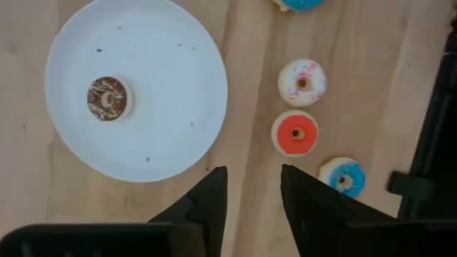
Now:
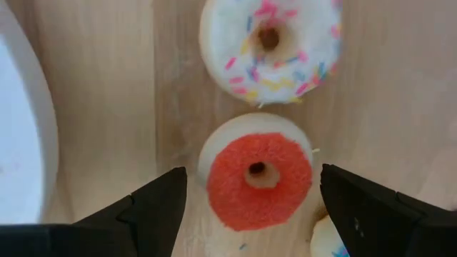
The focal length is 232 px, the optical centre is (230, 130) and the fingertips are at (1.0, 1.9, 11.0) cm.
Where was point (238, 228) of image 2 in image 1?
[288, 152]
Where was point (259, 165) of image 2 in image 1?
[296, 131]
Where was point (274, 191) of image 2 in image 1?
[302, 140]
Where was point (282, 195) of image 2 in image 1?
[305, 141]
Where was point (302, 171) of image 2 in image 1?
[313, 132]
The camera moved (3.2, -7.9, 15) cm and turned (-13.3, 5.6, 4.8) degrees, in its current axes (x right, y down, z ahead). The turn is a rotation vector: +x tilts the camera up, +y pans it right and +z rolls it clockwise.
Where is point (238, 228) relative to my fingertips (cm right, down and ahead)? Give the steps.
Match in image 1: (288, 152)
Lens distortion: small
Without the rotation = (288, 152) rotated by (13.3, -5.6, -4.8) degrees = (264, 94)
Disparity in y = 94 - 228 = -134 px
Pixels from centre = 94 - 130 = -36 px
Depth = (focal length * move down - pixels from centre * move ahead) / disparity = (232 * (-7.9) - (-36) * 15) / (-134) = (-1832.8 - (-540)) / (-134) = -1292.8 / (-134) = 9.6 cm
Right of the camera = (x - centre x) * depth / focal length = (238 - 230) * 9.6 / 232 = 0.3 cm
Down from the camera = (y - centre y) * depth / focal length = (228 - 130) * 9.6 / 232 = 4.1 cm
From the fingertips = (right, down, depth) - fingertips = (0.3, 4.1, 9.6) - (1.0, 1.9, 11.0) = (-0.7, 2.2, -1.4) cm
Would the fingertips close on that exact spot? maybe
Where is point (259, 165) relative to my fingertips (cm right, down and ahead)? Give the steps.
Match in image 1: (296, 131)
Lens distortion: small
Without the rotation = (296, 131) rotated by (13.3, -5.6, -4.8) degrees = (271, 72)
Disparity in y = 72 - 165 = -93 px
Pixels from centre = 72 - 130 = -58 px
Depth = (focal length * move down - pixels from centre * move ahead) / disparity = (232 * (-7.9) - (-58) * 15) / (-93) = (-1832.8 - (-870)) / (-93) = -962.8 / (-93) = 10.4 cm
Right of the camera = (x - centre x) * depth / focal length = (259 - 230) * 10.4 / 232 = 1.3 cm
Down from the camera = (y - centre y) * depth / focal length = (165 - 130) * 10.4 / 232 = 1.6 cm
From the fingertips = (right, down, depth) - fingertips = (1.3, 1.6, 10.4) - (1.0, 1.9, 11.0) = (0.3, -0.3, -0.6) cm
Would the fingertips close on that exact spot? yes
